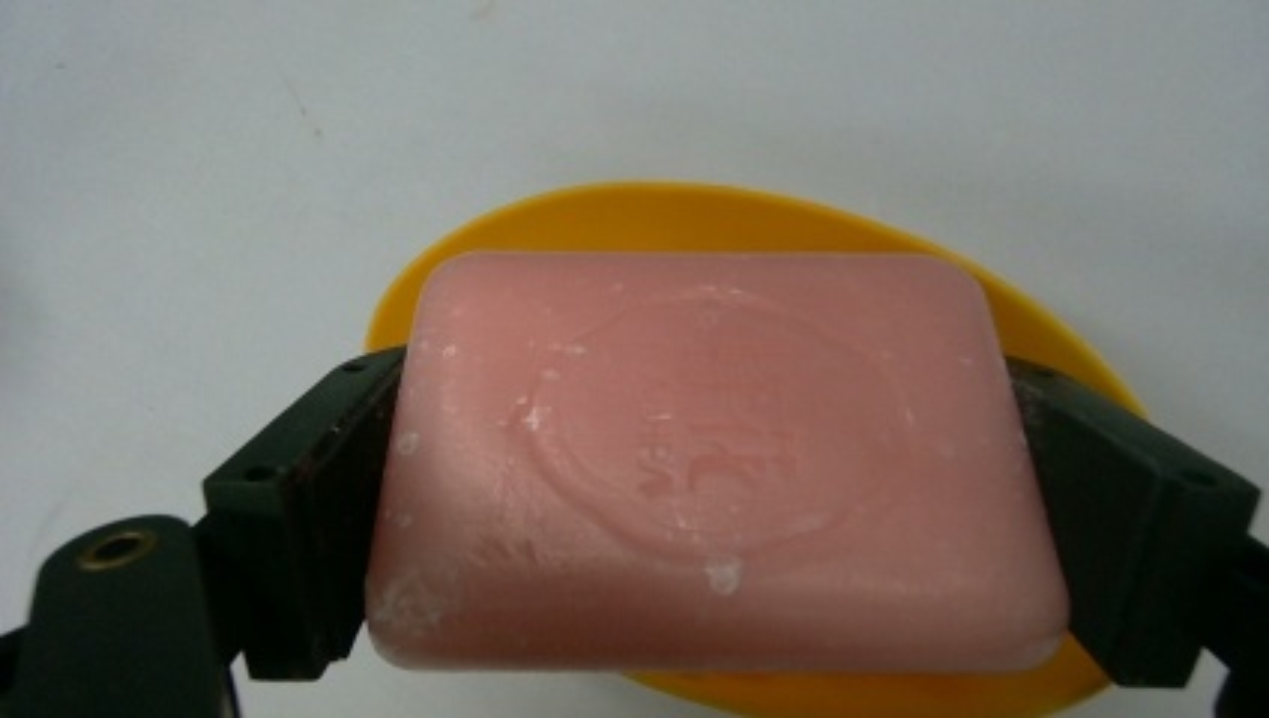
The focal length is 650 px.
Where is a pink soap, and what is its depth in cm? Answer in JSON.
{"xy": [710, 483], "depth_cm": 7.2}
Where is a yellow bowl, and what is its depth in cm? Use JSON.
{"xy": [635, 216], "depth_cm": 11.8}
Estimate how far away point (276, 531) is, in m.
0.063
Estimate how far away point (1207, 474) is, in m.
0.063
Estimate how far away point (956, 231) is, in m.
0.155
